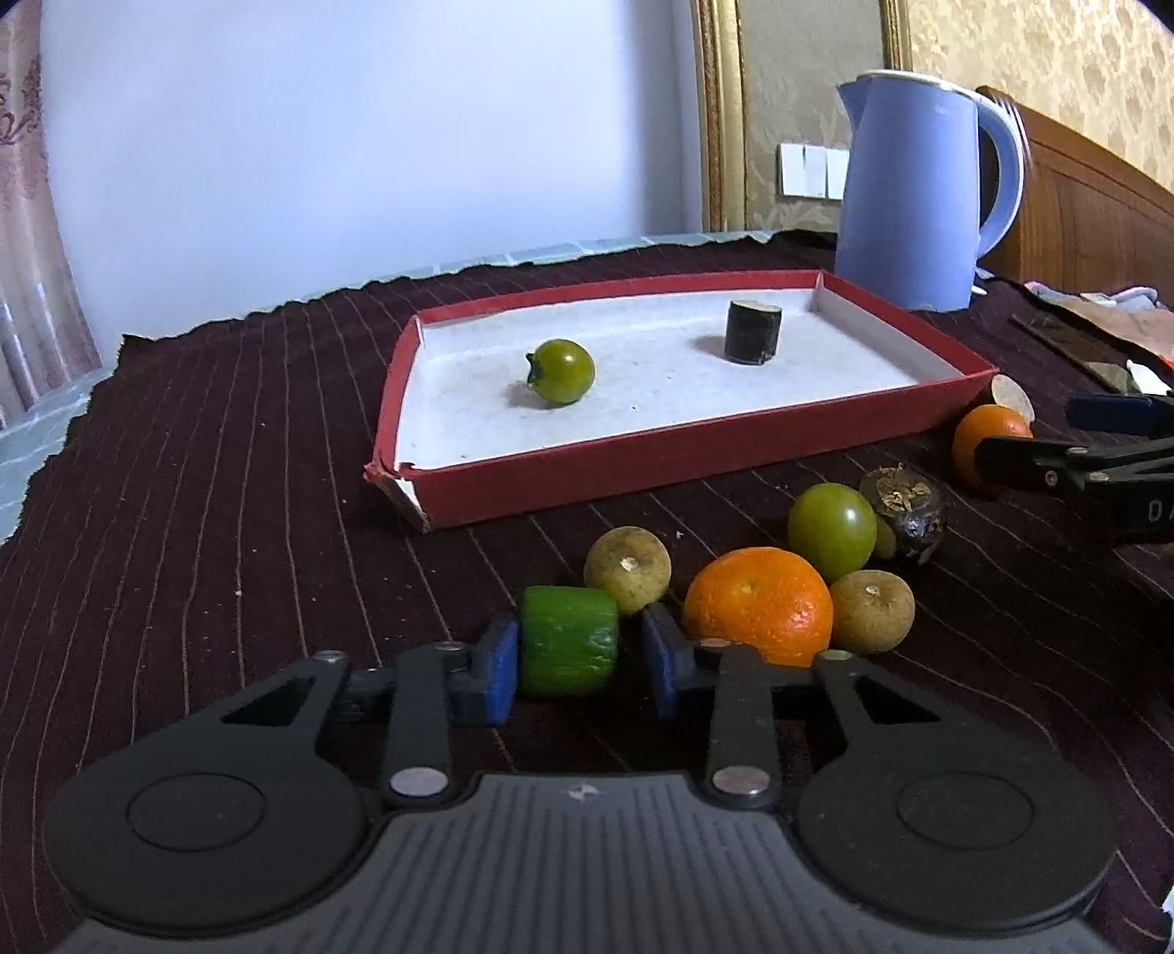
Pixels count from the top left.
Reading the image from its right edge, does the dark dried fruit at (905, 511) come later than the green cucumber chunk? no
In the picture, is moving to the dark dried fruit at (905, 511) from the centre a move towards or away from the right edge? towards
